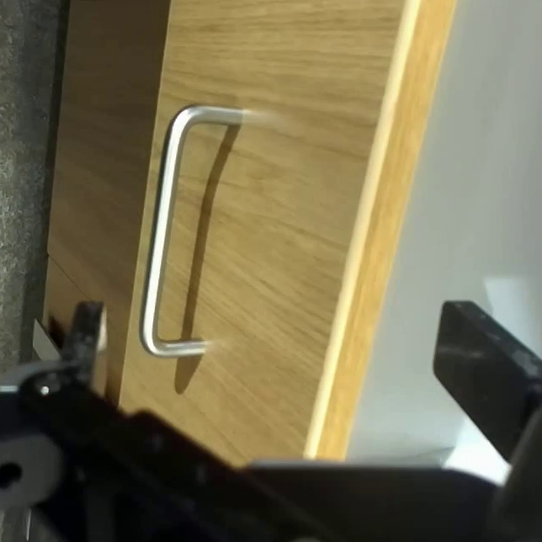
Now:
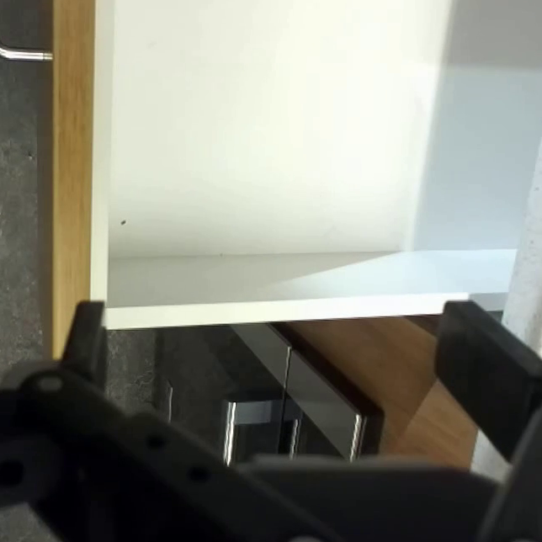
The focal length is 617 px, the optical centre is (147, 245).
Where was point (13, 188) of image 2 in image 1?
out of view
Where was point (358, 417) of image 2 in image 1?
out of view
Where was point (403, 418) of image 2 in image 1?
out of view
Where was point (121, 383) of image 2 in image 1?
out of view
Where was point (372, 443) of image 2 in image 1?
out of view
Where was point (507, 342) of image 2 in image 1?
on the gripper
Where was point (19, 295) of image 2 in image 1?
out of view
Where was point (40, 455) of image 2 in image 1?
on the gripper
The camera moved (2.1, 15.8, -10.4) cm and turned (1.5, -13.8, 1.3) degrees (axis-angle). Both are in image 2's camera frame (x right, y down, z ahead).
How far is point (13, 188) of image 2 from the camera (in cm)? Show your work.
In image 1: out of view, so can't triangulate
Estimated depth ≈ 110.6 cm
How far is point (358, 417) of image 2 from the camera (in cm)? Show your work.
In image 1: out of view, so can't triangulate
Estimated depth ≈ 50.4 cm
